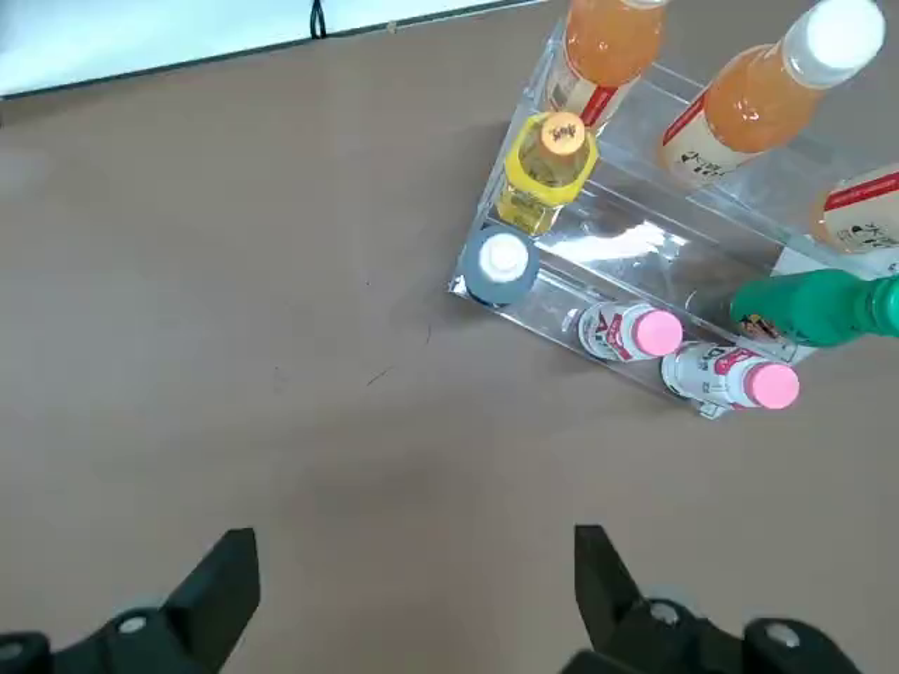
Operator: Is the green bottle at (825,308) closer to the image's left edge than to its right edge?
Robot: No
Operator: Measuring in pixels up from the bottom edge of the photo, is the small yellow bottle at (554,155) at a greater height than the green bottle at (825,308)?
Robot: Yes
Operator: If the green bottle at (825,308) were pushed straight toward the small yellow bottle at (554,155), which way would it move from the camera's view, left or right?
Robot: Left
Operator: In a y-up frame laid over the photo, is the y component of the offset vector from the green bottle at (825,308) toward the small yellow bottle at (554,155) negative or positive?
Robot: Positive
